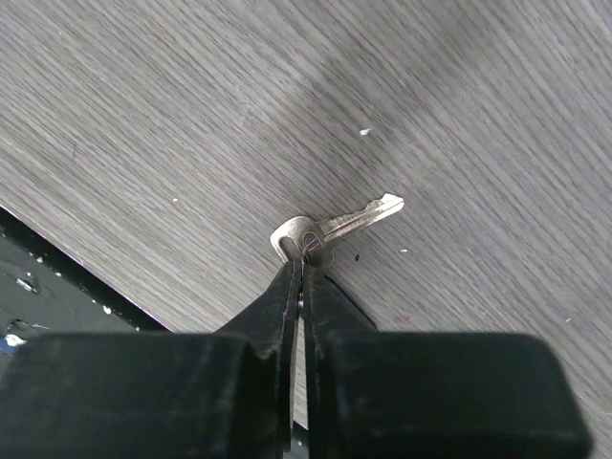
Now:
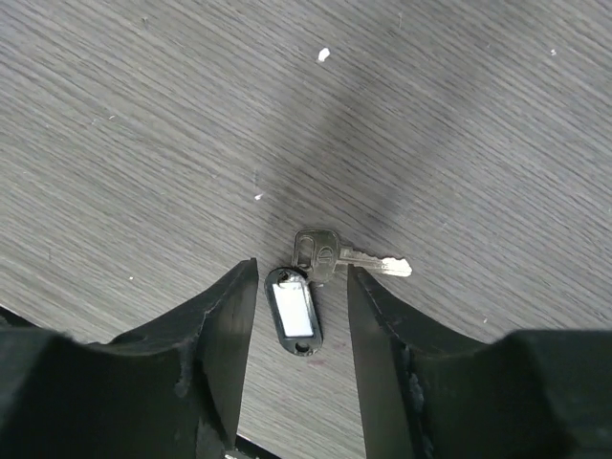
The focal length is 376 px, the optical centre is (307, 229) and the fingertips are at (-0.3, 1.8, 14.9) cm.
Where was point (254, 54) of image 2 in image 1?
out of view
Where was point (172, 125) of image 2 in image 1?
[281, 13]
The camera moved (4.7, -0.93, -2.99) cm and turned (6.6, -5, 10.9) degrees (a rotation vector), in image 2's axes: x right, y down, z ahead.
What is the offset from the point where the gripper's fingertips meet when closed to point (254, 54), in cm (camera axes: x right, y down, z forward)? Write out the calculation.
Same point in image 1: out of view, so can't triangulate
Depth ≈ 14.3 cm
Right of the camera = (x − centre x) × depth ÷ focal length = (254 − 307) × 14.3 ÷ 376 = -2.0 cm
Down from the camera = (y − centre y) × depth ÷ focal length = (54 − 229) × 14.3 ÷ 376 = -6.7 cm
From the fingertips = (right, down, depth) − fingertips = (-2.0, -6.7, 14.3) − (-0.3, 1.8, 14.9) = (-1.7, -8.5, -0.6) cm
Between the fingers? no
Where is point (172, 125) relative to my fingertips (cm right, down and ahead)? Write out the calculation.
Same point in image 1: (281, 13)
Lens distortion: small
Corrected for the turn = (281, 13) rotated by (-6.6, 5, -10.9) degrees = (280, 73)
Shift in x = 280 − 172 = 108 px
Pixels from centre = 280 − 307 = -27 px
Depth = (focal length × move right − pixels from centre × move ahead) ÷ shift = (376 × 4.7 − (-27) × (-2.99)) ÷ 108 = (1767.2 − 80.73) ÷ 108 = 1686.47 ÷ 108 = 15.6 cm
Right of the camera = (x − centre x) × depth ÷ focal length = (172 − 307) × 15.6 ÷ 376 = -5.6 cm
Down from the camera = (y − centre y) × depth ÷ focal length = (125 − 229) × 15.6 ÷ 376 = -4.3 cm
From the fingertips = (right, down, depth) − fingertips = (-5.6, -4.3, 15.6) − (-0.3, 1.8, 14.9) = (-5.3, -6.1, 0.7) cm
Between the fingers? no
